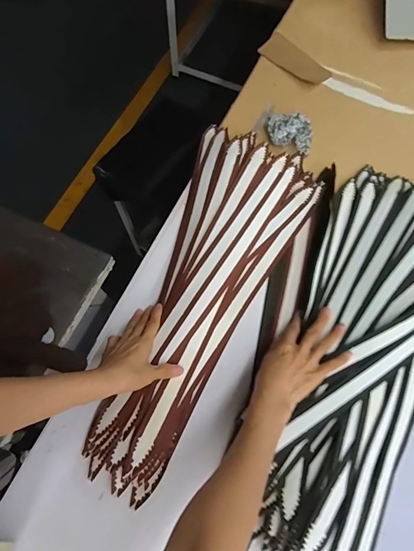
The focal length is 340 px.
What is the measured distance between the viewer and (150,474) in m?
0.450

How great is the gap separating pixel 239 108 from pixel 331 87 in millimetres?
221

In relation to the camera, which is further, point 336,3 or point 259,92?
point 336,3

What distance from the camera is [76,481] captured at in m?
0.476

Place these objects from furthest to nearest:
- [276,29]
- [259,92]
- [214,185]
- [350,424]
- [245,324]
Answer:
[276,29]
[259,92]
[214,185]
[245,324]
[350,424]

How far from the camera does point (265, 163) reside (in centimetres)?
62.6

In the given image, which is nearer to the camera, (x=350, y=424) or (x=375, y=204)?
(x=350, y=424)

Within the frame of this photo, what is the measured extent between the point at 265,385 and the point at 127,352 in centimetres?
19.4

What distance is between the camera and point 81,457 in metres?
0.487

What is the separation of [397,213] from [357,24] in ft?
1.748

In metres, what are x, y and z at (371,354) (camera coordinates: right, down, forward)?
(0.249, 0.119, 0.508)

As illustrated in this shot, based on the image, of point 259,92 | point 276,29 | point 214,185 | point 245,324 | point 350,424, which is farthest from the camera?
point 276,29

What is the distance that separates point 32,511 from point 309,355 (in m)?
0.440

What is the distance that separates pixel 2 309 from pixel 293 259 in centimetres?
45.4

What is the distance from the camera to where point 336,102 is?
0.728 m

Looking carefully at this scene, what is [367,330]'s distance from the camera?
1.709ft

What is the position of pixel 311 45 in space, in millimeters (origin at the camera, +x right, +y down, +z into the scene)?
(244, -540, 787)

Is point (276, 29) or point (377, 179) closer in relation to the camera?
point (377, 179)

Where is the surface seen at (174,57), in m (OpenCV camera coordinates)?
(-0.162, -1.100, 1.692)

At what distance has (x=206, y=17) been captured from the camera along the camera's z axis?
1804 mm

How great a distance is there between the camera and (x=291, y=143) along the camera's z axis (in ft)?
2.195

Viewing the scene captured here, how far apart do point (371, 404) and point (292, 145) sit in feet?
1.600

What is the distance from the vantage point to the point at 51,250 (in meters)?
0.460
